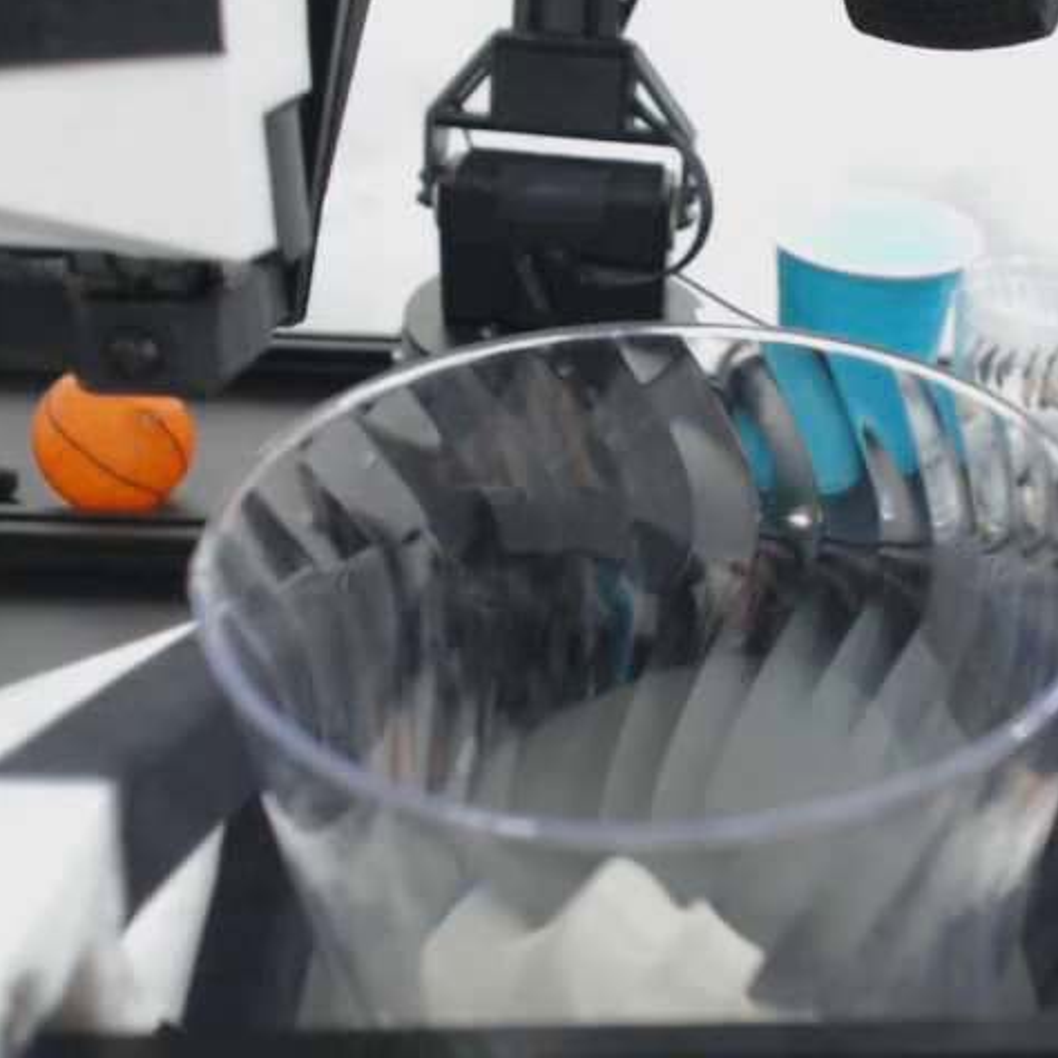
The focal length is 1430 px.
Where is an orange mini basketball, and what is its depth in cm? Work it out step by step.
Pixel: (114, 440)
Edges: (32, 433), (193, 467)
Size in pixels = √((193 − 32)² + (467 − 433)²) = 165 px
True size ≈ 6.4 cm
Distance = focal length × true size ÷ size in pixels = 1430 × 6.4 ÷ 165 = 55.5 cm
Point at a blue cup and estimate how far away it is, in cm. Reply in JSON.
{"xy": [871, 297], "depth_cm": 59.4}
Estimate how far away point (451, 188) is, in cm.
50.5
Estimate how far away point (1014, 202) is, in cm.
80.3
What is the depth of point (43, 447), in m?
0.569
